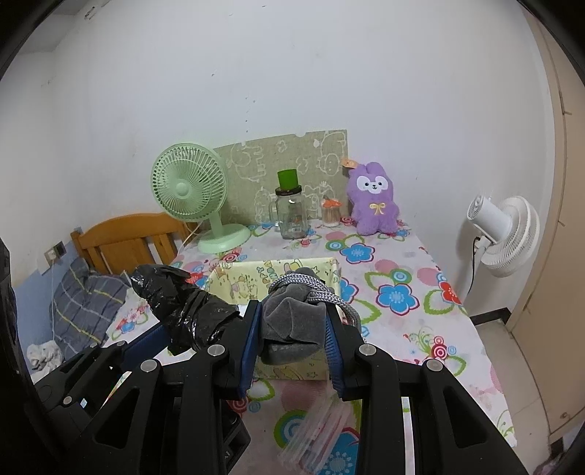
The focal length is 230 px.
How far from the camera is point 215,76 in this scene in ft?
1.74

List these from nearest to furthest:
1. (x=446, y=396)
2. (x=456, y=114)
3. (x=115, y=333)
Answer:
(x=446, y=396) < (x=115, y=333) < (x=456, y=114)

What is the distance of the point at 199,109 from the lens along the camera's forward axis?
59.0cm

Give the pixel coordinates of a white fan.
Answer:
(508, 234)

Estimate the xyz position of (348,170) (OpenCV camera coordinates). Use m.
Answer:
(0.179, -0.249, 0.654)

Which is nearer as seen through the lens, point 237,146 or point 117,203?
point 237,146

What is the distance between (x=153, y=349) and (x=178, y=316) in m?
0.03

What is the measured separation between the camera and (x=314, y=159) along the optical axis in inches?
25.65

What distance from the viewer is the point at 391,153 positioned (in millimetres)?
609

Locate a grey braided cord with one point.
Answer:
(322, 294)

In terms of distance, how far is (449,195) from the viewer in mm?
637

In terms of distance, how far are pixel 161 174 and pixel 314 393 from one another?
573mm

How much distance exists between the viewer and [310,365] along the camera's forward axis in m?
0.23

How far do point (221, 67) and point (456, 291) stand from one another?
1.29m

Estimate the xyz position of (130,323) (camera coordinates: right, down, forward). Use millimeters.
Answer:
(-358, 164, 392)

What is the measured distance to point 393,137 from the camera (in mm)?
583

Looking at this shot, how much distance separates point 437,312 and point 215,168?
0.55m

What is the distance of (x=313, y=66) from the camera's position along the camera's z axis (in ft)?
1.64

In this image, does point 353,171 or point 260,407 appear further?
point 353,171
